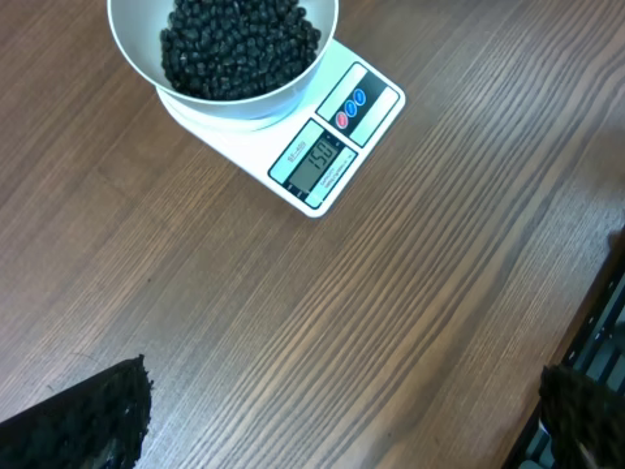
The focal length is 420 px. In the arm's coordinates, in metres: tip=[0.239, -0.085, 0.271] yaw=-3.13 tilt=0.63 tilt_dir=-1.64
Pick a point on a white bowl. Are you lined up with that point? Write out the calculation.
White bowl: pixel (138, 44)
Spot straight below the gripper: (333, 327)
Gap right in the picture: about -0.156 m
Gap up in the picture: about 0.215 m
Picture right, in the arm's axes = (cos(yaw), sin(yaw)) = (cos(-3.13), sin(-3.13)) = (-1.000, -0.012)
Picture up, in the arm's axes = (-sin(yaw), cos(yaw)) = (0.012, -1.000)
Move = gap right * picture right + gap up * picture up = -0.156 * (-1.000, -0.012) + 0.215 * (0.012, -1.000) = (0.159, -0.213) m
Target = tip + move = (0.239, -0.085) + (0.159, -0.213) = (0.398, -0.298) m
Length of the move = sqrt(0.159^2 + (-0.213)^2) = 0.266 m
Lined up (within 0.02 m)? 0.266 >= 0.02, so no
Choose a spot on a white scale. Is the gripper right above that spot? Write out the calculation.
White scale: pixel (304, 155)
Spot straight below the gripper: (333, 327)
Gap right in the picture: about -0.030 m
Gap up in the picture: about 0.151 m
Picture right, in the arm's axes = (cos(yaw), sin(yaw)) = (cos(-3.13), sin(-3.13)) = (-1.000, -0.012)
Picture up, in the arm's axes = (-sin(yaw), cos(yaw)) = (0.012, -1.000)
Move = gap right * picture right + gap up * picture up = -0.030 * (-1.000, -0.012) + 0.151 * (0.012, -1.000) = (0.032, -0.151) m
Target = tip + move = (0.239, -0.085) + (0.032, -0.151) = (0.271, -0.236) m
Length of the move = sqrt(0.032^2 + (-0.151)^2) = 0.154 m
Lined up (within 0.02 m)? 0.154 >= 0.02, so no
